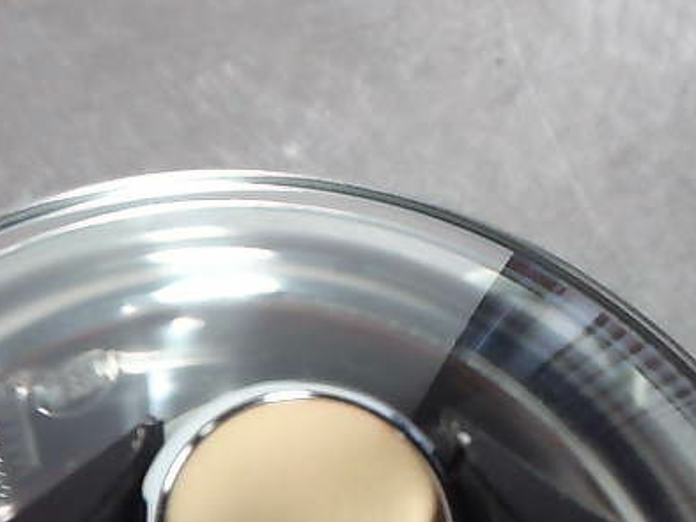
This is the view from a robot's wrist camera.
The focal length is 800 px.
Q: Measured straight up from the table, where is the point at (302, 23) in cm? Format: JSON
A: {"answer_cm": 0.0}
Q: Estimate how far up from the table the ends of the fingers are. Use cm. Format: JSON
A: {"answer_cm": 19.7}
